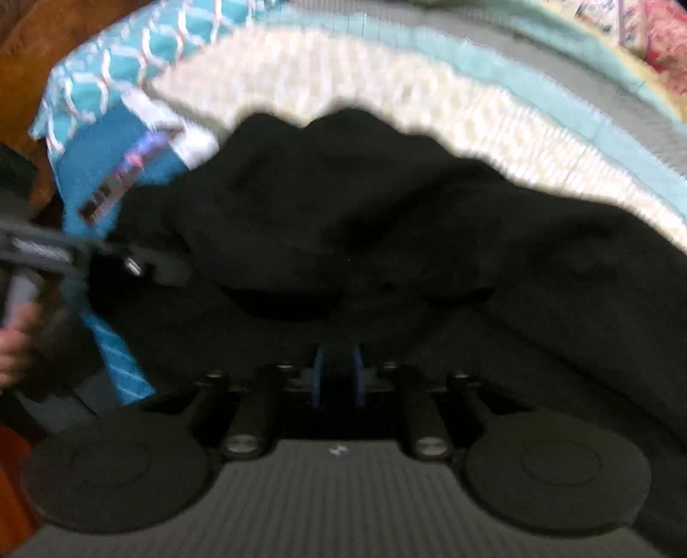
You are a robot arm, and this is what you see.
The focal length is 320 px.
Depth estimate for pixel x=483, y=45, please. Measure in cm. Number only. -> 33.9
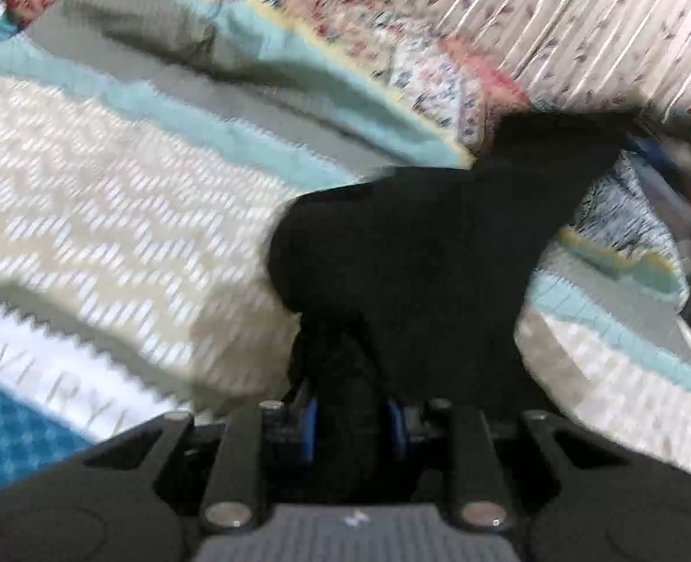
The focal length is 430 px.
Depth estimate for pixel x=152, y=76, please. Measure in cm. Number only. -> 46.9
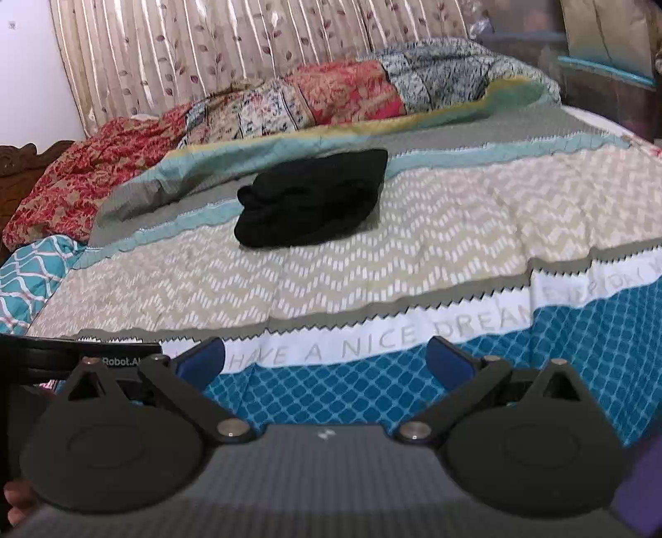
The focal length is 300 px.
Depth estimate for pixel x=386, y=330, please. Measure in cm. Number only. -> 23.7
